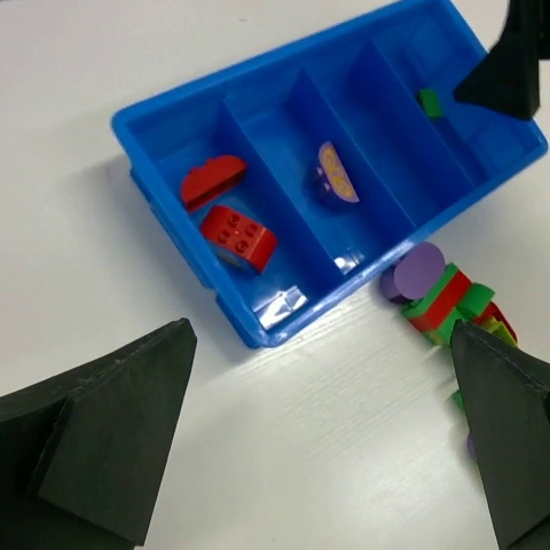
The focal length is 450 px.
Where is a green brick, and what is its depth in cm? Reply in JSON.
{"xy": [417, 308], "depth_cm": 41.1}
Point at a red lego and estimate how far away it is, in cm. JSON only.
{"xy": [243, 243], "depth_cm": 36.0}
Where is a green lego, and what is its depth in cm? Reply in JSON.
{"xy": [426, 96], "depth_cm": 47.3}
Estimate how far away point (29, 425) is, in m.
0.071
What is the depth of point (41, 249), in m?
0.348
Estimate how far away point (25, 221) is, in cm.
34.9
